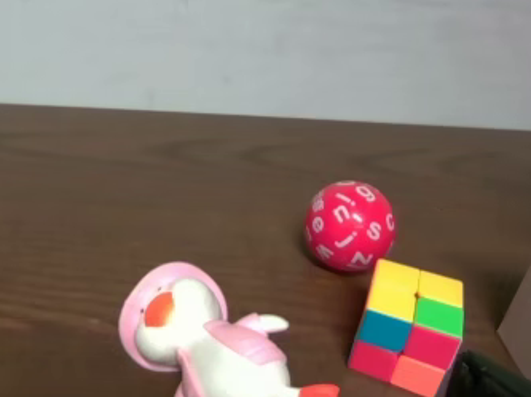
- If the duck and the colour cube located at x=405, y=346 swapped places, which way would the duck have to move across the image, right or left?
= right
- If someone looks at this photo as it is, which side, left or right, should they search for the colour cube located at x=405, y=346?
= right
- If you push the red toy sideways from its left side, as seen from the camera, does it move toward the gripper or away from the gripper?
= away from the gripper
- Would telling the robot to swing its gripper leftward in the camera frame send it toward it or away from it, with respect to the red toy?
= away from it
